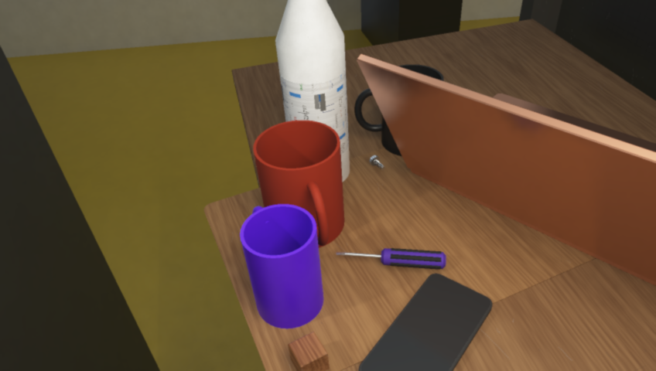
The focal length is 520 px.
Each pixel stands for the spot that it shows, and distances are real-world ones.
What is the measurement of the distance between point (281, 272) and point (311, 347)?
2.82 inches

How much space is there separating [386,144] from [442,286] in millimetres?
252

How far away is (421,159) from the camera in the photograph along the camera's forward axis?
0.619 m

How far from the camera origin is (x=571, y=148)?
402mm

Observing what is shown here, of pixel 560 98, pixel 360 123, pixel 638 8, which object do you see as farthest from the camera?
pixel 638 8

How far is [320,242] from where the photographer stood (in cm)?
53.3

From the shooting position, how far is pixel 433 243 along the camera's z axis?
0.577 m

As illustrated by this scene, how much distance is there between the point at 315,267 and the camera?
47.4cm

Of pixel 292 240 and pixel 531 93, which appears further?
pixel 531 93

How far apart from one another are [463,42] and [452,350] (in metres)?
0.665

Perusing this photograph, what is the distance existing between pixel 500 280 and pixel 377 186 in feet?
0.642

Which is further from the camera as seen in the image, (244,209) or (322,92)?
(244,209)

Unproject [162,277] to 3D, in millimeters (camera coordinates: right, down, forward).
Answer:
(-559, 313, 1754)

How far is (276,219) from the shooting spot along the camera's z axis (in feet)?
1.636

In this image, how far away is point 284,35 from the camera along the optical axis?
0.550 meters

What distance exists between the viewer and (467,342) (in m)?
0.470

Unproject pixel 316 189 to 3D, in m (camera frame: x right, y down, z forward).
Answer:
(-0.012, 0.004, 0.508)
